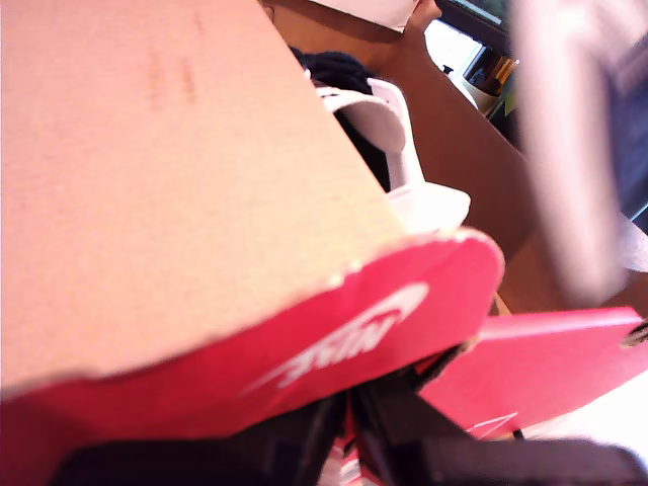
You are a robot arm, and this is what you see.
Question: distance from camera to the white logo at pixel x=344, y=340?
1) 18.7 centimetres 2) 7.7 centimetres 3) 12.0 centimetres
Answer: 2

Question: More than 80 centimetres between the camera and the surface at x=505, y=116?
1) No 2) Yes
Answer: 1

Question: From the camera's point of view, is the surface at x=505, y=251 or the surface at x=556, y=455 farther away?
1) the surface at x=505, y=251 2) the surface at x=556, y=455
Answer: 1

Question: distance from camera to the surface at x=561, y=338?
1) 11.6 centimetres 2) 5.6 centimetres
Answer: 1

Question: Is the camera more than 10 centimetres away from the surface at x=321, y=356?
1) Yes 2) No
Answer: 2

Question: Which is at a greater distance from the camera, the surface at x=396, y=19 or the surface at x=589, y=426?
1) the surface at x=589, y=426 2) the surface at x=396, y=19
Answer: 2

